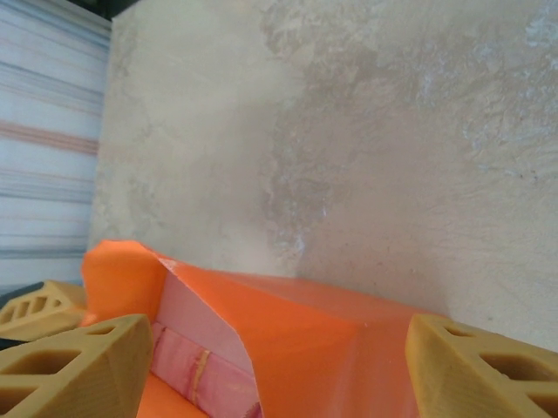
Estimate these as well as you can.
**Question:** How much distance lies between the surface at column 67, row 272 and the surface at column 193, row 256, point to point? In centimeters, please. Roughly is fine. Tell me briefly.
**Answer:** Somewhere around 41 centimetres.

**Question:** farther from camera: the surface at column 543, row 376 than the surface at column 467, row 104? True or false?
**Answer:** False.

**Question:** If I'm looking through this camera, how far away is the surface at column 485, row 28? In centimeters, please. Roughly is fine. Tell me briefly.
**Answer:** The surface at column 485, row 28 sits about 25 centimetres away.

